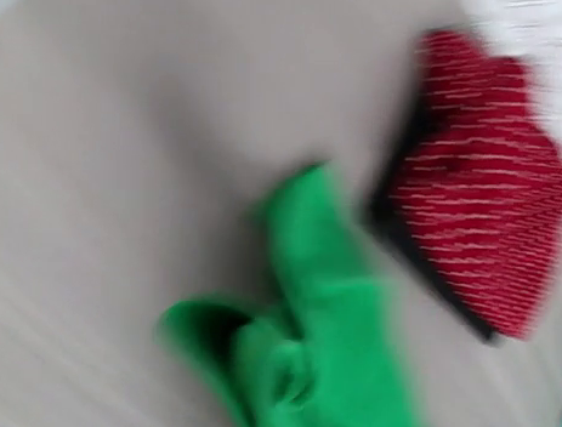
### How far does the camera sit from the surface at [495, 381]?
approximately 52.6 centimeters

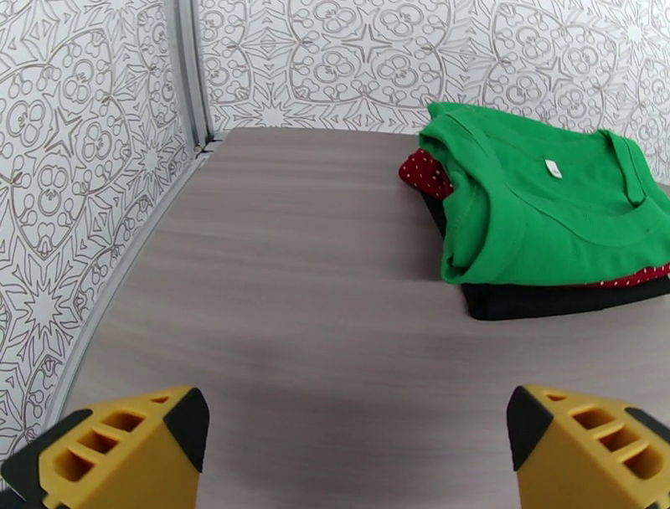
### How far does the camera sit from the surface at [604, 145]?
approximately 27.2 centimeters

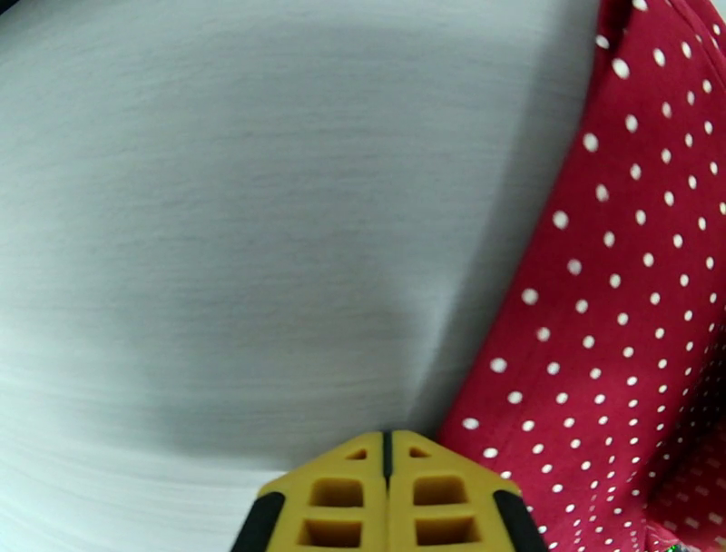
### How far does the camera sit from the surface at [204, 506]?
approximately 8.6 centimeters

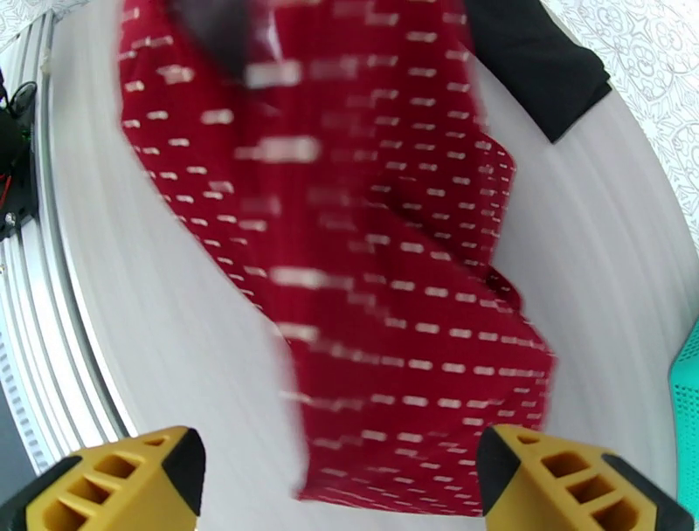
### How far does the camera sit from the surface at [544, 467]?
approximately 6.2 centimeters

